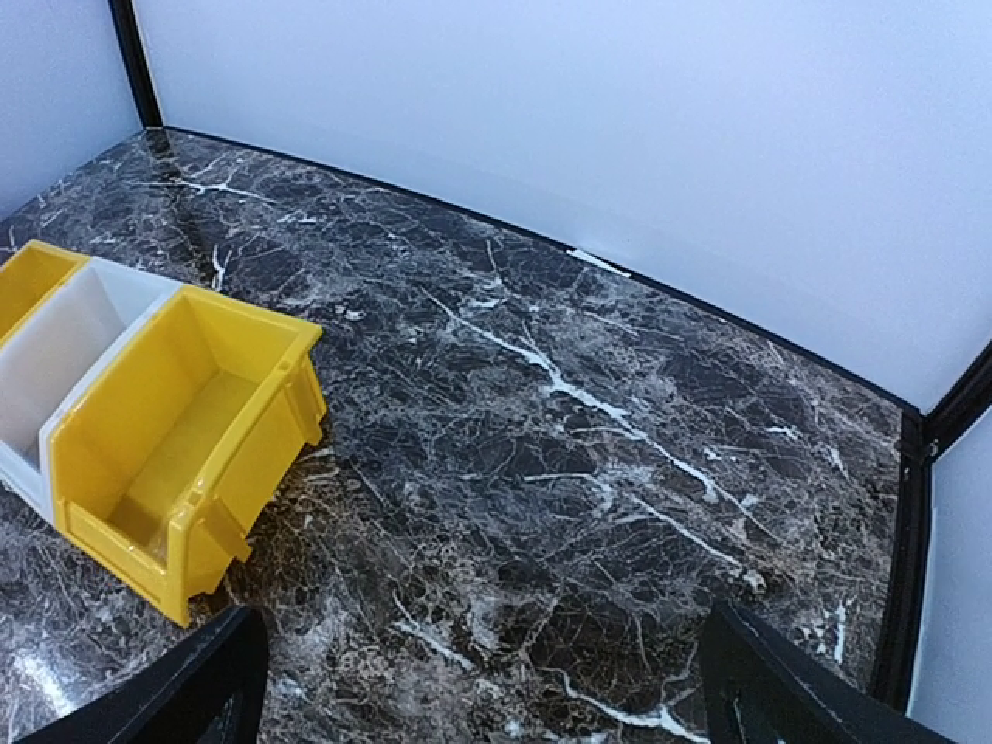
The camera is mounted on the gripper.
From the fingertips, the distance to the yellow bin at [177, 445] comes to 30.5cm.
